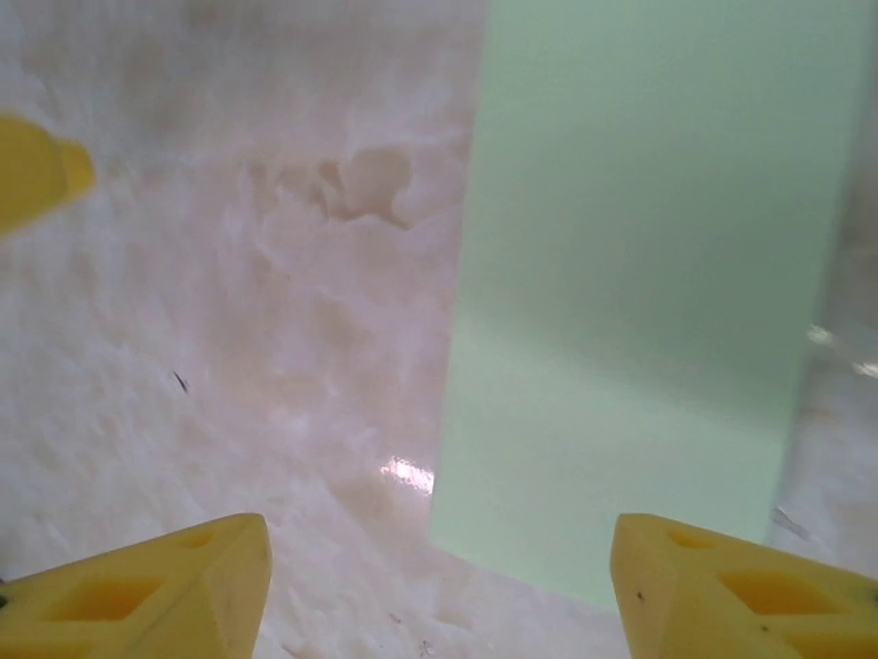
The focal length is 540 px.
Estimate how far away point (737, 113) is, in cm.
14.0
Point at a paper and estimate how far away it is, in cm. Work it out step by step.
Pixel: (645, 275)
Endpoints: (460, 270), (814, 312)
Size in pixels = √((814 - 460)² + (312 - 270)²) = 356 px
Real size ≈ 9.9 cm
Depth = focal length × real size / size in pixels = 540 × 9.9 / 356 = 15.0 cm
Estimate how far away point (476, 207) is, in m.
0.174
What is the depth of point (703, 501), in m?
0.149
